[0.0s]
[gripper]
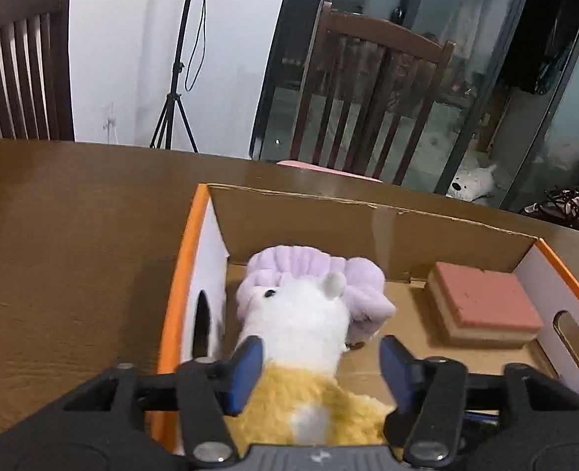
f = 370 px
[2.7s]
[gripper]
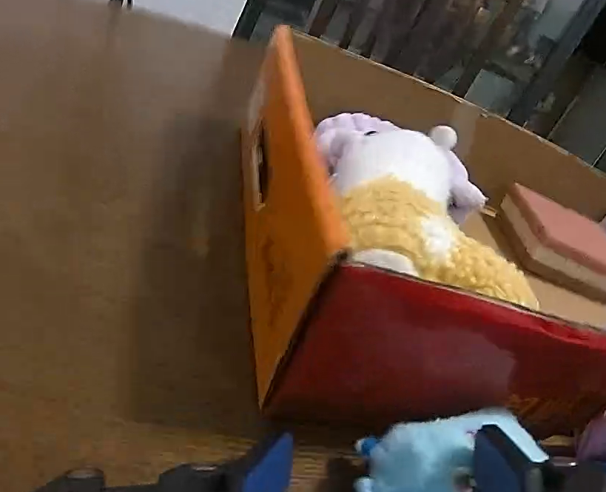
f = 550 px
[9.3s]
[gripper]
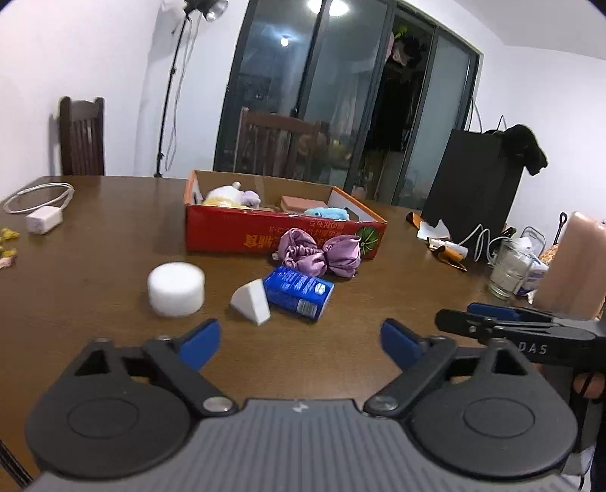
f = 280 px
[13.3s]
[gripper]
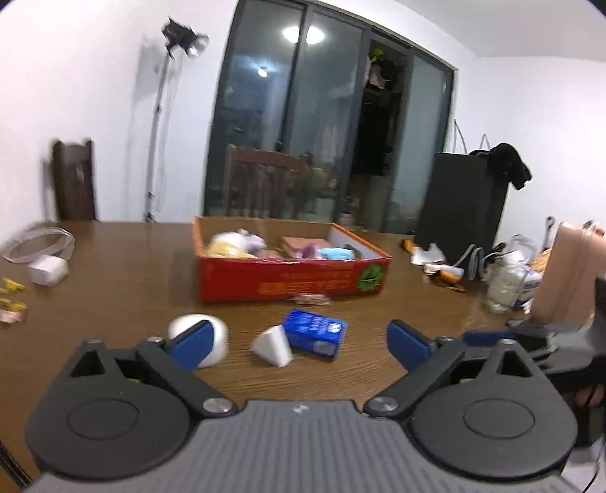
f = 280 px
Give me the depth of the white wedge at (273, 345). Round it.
The camera's distance to the white wedge at (273, 345) comes out to 29 cm.

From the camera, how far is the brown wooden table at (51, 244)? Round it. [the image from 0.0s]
The range from the camera to the brown wooden table at (51, 244) is 27 cm.

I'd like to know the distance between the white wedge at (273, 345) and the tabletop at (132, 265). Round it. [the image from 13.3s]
Straight-line distance, the white wedge at (273, 345) to the tabletop at (132, 265): 33 cm.

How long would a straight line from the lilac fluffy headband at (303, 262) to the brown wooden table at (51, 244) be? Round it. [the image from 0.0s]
From the lilac fluffy headband at (303, 262) to the brown wooden table at (51, 244) it is 22 cm.

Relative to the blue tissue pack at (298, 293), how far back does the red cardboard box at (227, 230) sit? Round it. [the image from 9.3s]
Compared with the blue tissue pack at (298, 293), the red cardboard box at (227, 230) is farther from the lens by 7 cm.

